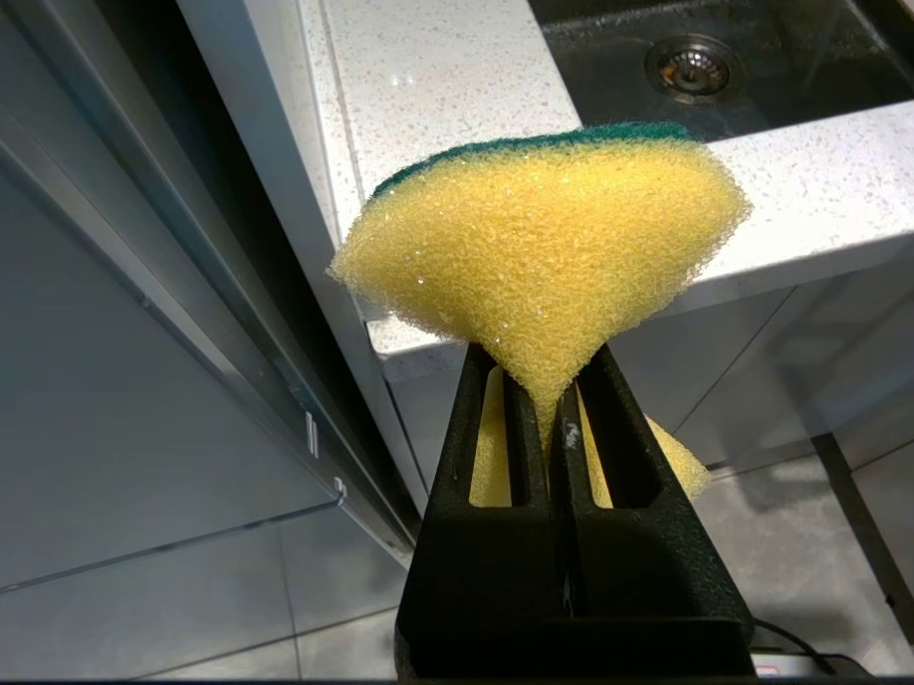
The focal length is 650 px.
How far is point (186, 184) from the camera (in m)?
0.218
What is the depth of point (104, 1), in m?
0.175
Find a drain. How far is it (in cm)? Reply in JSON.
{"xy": [694, 69], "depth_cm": 74.3}
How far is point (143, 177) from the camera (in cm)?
19.6
